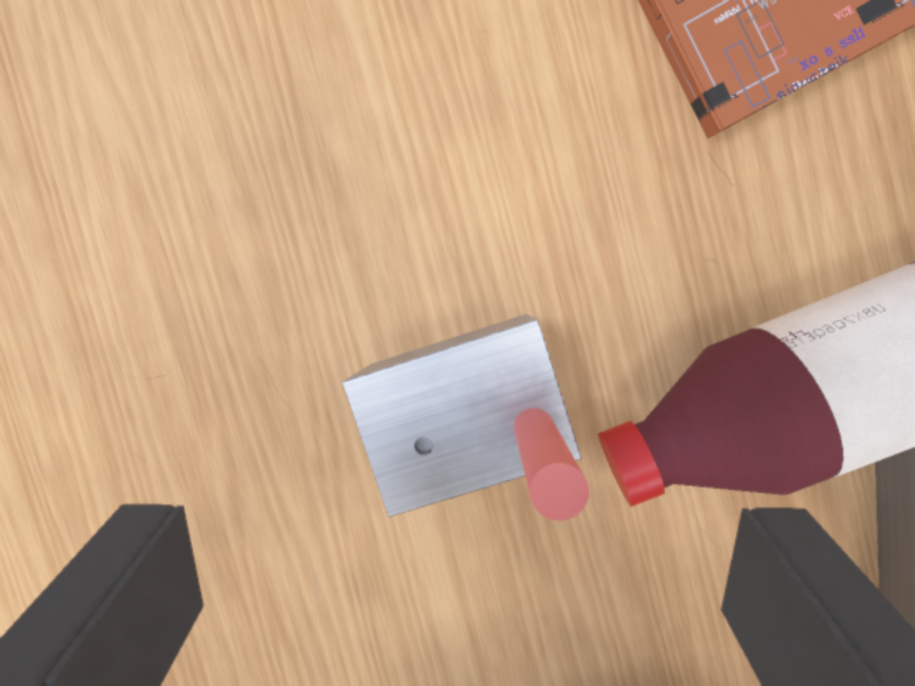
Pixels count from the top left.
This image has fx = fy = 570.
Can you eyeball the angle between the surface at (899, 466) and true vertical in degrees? 0
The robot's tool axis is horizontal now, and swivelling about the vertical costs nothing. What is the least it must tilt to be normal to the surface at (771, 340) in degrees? 24
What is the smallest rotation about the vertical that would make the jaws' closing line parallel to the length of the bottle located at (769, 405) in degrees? 23
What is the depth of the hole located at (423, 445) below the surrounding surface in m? 0.005
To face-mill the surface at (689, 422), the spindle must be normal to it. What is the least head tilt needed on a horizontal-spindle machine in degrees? 45
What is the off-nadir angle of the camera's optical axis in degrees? 5
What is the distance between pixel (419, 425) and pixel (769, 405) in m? 0.117
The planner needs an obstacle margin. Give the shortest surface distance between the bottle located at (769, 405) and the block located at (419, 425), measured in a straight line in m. 0.011
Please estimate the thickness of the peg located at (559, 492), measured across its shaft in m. 0.014
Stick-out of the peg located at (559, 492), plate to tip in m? 0.066
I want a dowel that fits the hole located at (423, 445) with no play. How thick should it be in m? 0.007
